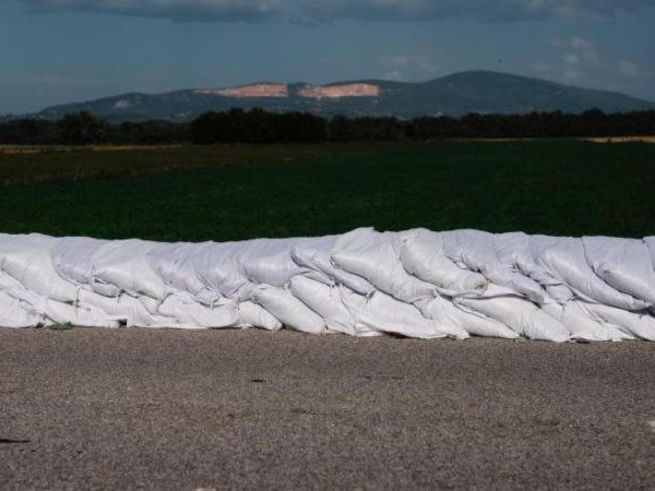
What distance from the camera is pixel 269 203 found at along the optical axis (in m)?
28.5

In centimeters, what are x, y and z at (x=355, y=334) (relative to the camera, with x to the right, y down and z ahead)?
(23, 73, 741)

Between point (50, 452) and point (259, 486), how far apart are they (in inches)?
46.7

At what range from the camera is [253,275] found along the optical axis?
7752mm

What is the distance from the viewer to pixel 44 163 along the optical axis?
63.1 meters

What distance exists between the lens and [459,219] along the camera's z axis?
75.6 ft

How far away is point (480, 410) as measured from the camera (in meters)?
5.17

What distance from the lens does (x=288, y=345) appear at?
701cm

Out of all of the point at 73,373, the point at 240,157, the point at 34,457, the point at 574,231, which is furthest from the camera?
the point at 240,157

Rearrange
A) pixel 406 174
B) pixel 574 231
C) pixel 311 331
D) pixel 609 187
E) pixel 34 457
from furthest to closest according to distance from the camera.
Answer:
pixel 406 174
pixel 609 187
pixel 574 231
pixel 311 331
pixel 34 457

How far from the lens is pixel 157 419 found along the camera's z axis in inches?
200

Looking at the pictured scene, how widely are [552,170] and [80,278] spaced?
155ft

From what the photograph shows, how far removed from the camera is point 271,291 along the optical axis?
7.69 m

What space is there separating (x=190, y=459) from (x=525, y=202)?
25.4 meters

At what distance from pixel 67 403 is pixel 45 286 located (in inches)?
108

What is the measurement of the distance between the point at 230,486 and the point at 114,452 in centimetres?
79

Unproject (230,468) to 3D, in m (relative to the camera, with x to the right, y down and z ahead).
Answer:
(-0.46, 1.07, 4.32)

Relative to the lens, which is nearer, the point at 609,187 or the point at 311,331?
the point at 311,331

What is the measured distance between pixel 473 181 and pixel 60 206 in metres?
20.7

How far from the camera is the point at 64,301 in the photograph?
7.89 m

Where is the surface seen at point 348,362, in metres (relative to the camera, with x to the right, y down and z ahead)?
(0.15, 0.84, 6.42)

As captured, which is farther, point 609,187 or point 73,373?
point 609,187

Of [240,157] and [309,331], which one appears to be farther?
[240,157]
